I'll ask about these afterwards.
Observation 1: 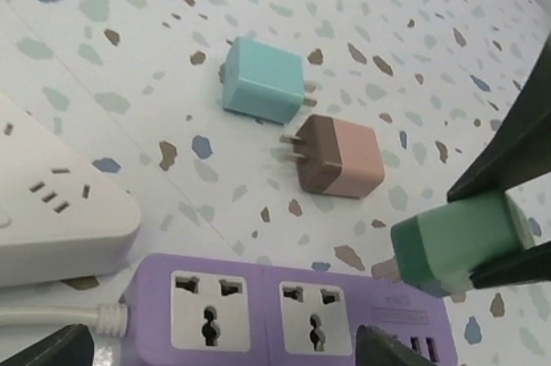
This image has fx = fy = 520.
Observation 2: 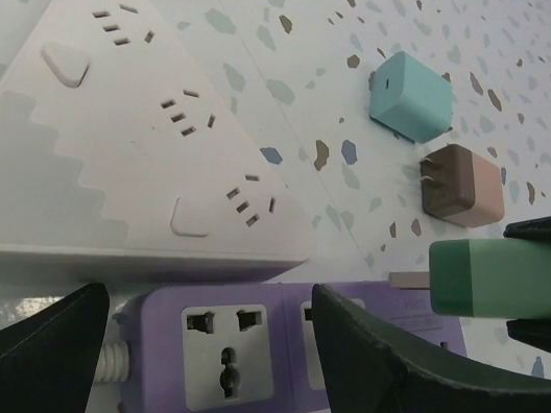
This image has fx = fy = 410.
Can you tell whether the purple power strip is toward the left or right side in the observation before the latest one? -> right
